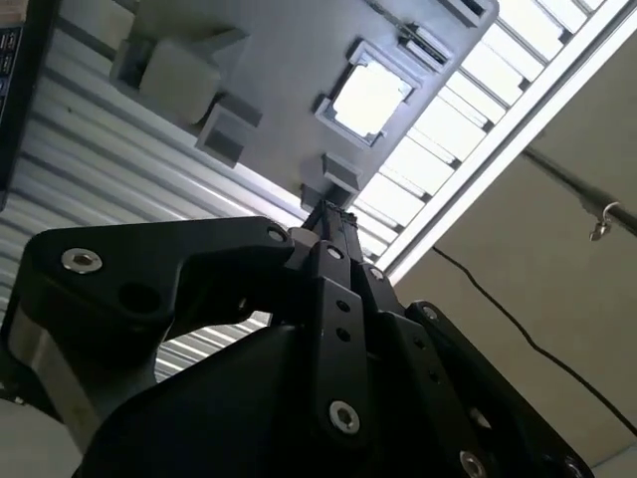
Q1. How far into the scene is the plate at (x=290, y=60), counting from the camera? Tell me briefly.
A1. Maybe 29 centimetres.

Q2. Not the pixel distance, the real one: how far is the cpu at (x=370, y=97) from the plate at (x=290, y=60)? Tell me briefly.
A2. approx 7 centimetres

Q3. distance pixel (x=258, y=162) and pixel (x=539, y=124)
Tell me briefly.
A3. Straight line: 24 centimetres.

